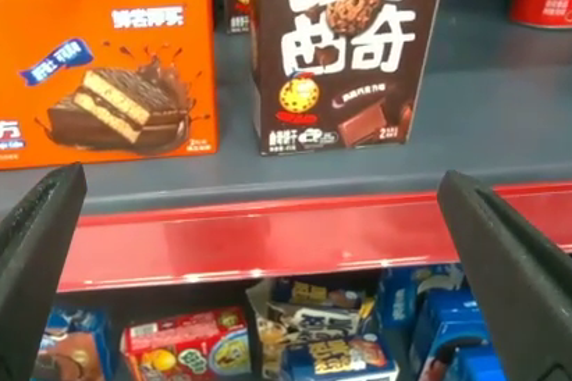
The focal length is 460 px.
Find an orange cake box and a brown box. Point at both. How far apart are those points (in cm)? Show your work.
Orange cake box: pixel (41, 70), depth ~ 24.0 cm
Brown box: pixel (341, 6), depth ~ 22.3 cm
Gap in the image plane ~ 15.6 cm
Depth gap = 24.0 - 22.3 = 1.7 cm
Total distance = sqrt(gap in the image plane**2 + depth gap**2) = sqrt(15.6**2 + 1.7**2) = 15.7 cm
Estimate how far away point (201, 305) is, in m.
0.580
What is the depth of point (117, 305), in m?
0.583
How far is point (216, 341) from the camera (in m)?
0.554
